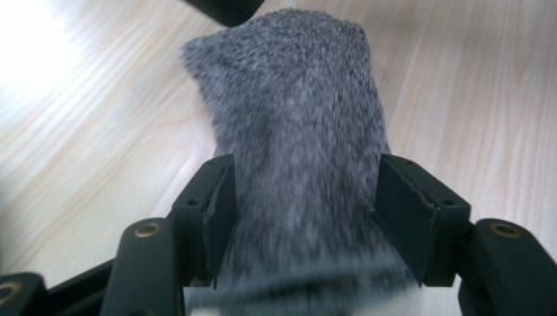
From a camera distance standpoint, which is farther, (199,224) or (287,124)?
(287,124)

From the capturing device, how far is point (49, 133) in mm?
151

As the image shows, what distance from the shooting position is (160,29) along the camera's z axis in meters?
0.185

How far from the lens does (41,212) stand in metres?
0.135

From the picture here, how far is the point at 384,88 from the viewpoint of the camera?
7.05 inches

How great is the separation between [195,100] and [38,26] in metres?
0.114

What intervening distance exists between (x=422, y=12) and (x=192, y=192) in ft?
0.731

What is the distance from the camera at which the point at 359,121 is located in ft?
0.350

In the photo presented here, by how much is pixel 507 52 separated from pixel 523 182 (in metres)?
0.101

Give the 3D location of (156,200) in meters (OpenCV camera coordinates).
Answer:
(-0.061, 0.021, 0.142)

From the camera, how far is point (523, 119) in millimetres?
179

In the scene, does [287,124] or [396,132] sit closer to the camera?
[287,124]

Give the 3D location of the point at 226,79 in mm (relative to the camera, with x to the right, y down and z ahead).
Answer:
(-22, -33, 119)

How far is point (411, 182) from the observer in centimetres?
7.1

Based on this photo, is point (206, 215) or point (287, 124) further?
point (287, 124)

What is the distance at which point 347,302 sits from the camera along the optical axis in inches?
3.53

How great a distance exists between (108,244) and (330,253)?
0.106 m

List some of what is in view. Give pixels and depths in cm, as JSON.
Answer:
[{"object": "cloth", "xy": [296, 99], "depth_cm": 10.7}]
